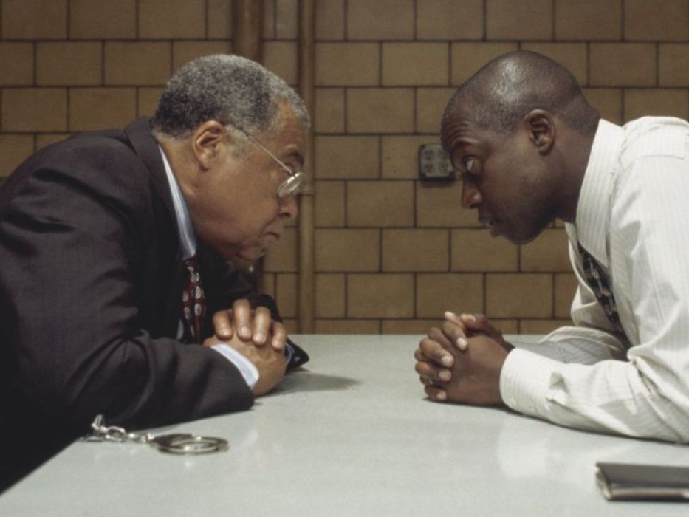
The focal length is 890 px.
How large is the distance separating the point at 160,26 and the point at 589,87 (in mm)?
1742

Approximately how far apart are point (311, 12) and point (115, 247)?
7.64 ft

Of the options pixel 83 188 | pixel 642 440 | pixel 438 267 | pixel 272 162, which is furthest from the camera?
pixel 438 267

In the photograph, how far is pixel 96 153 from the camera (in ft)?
5.07

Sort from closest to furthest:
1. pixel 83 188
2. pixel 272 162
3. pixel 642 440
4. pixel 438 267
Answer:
pixel 642 440 < pixel 83 188 < pixel 272 162 < pixel 438 267

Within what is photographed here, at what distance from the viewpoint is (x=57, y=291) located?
1.33 m

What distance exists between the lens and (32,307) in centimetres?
132

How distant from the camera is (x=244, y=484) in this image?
101 centimetres

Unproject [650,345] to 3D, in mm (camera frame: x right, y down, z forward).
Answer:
(435, 123, 1245)

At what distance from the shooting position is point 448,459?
1115 mm

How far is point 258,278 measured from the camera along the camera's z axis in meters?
3.64

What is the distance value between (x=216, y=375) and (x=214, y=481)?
443mm

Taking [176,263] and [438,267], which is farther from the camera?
[438,267]

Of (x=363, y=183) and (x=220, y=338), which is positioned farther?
(x=363, y=183)

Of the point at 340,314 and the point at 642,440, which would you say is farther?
the point at 340,314

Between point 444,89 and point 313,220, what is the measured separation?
2.44 feet

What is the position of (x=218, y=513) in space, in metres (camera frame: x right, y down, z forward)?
(-0.12, 0.25, 0.90)

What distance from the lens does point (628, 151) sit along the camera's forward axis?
1.43 meters

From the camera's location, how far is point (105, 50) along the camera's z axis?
367cm

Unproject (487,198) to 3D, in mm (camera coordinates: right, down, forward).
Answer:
(264, -112, 1645)

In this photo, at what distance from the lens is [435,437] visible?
1251 millimetres

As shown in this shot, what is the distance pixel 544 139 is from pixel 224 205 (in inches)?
24.8

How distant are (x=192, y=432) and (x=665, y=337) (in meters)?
0.69
